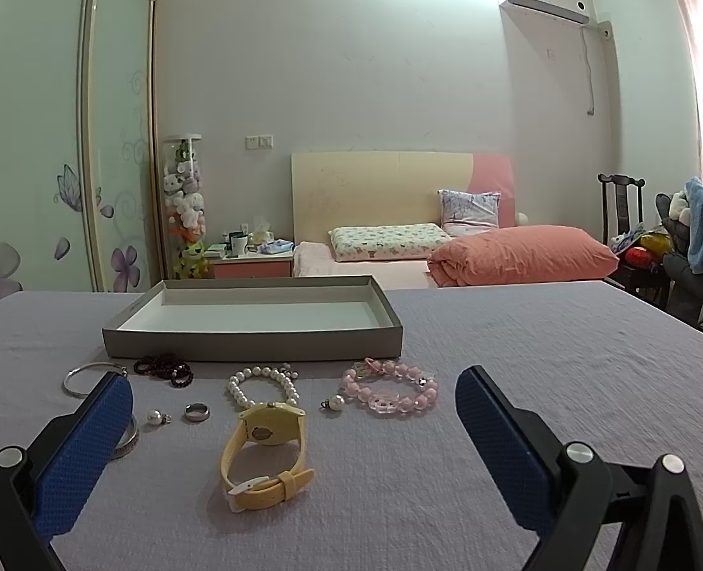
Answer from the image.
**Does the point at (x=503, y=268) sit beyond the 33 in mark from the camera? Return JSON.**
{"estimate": true}

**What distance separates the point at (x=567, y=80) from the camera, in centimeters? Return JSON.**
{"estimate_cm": 241.2}

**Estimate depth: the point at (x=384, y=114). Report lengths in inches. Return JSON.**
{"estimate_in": 91.9}

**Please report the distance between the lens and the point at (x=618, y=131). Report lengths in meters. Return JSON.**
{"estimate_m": 2.491}

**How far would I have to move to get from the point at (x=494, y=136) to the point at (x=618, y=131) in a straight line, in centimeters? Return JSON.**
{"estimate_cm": 126.7}

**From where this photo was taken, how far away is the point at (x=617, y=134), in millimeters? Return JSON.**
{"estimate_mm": 2507}

